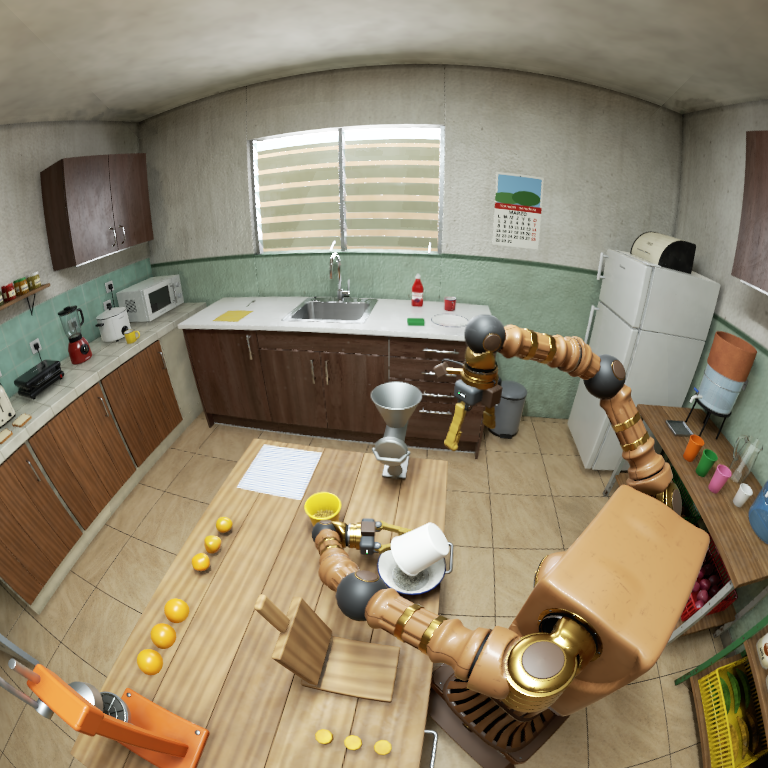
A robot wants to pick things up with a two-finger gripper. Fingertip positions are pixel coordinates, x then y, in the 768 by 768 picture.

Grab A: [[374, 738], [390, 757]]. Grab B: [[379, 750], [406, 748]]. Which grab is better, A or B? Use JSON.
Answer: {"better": "A", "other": "finger_hits_object"}

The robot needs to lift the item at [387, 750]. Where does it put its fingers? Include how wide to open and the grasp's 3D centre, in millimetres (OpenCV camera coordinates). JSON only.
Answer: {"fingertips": [[369, 749], [396, 746]], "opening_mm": 54, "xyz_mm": [-2, 731, 464]}

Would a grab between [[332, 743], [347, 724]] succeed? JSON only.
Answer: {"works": false, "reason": "misses"}

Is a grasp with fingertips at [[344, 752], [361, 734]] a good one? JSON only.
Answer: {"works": true}

